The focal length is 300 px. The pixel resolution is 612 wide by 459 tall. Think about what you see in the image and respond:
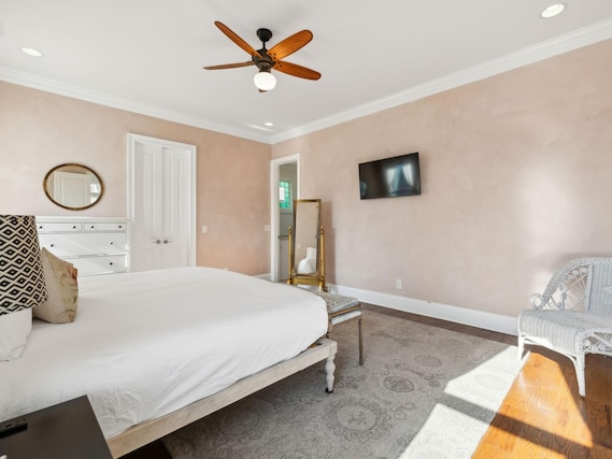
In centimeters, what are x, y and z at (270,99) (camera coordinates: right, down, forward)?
(-46, -170, 392)

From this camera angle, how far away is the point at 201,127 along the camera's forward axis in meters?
4.76

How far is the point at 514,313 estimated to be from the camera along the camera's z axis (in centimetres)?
286

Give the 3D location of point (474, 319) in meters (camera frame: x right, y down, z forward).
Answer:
(1.83, 0.98, 3.14)

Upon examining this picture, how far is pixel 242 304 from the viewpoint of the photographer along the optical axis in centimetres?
172

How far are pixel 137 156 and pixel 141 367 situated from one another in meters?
3.79

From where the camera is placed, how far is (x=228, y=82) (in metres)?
3.45

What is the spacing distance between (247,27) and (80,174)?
2.76 metres

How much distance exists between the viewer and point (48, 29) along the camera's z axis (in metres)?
2.59

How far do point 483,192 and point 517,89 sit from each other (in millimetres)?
1038

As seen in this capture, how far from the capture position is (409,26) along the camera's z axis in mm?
2439

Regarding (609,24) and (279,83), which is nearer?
(609,24)

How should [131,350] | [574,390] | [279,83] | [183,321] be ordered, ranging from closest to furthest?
1. [131,350]
2. [183,321]
3. [574,390]
4. [279,83]

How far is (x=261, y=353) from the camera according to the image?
155 centimetres

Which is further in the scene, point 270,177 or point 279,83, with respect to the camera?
point 270,177

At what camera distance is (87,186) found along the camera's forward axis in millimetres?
3784

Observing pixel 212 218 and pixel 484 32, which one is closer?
pixel 484 32

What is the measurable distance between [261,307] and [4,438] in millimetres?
1045

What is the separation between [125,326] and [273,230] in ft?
14.0

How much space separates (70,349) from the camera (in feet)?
3.79

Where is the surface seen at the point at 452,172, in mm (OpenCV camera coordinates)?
(1669, -646, 3318)

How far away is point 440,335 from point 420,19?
9.28 feet

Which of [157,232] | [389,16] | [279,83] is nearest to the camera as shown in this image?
[389,16]
